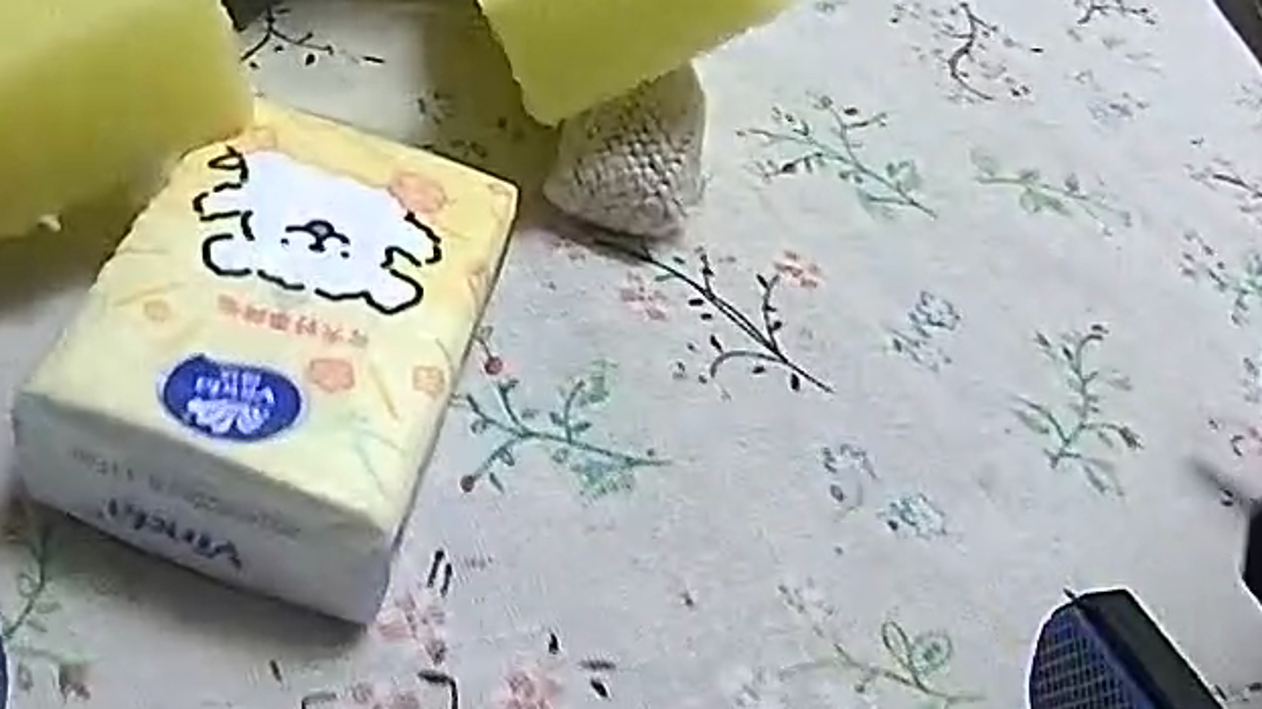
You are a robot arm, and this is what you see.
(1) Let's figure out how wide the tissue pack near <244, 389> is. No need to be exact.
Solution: I'd say 52 mm.
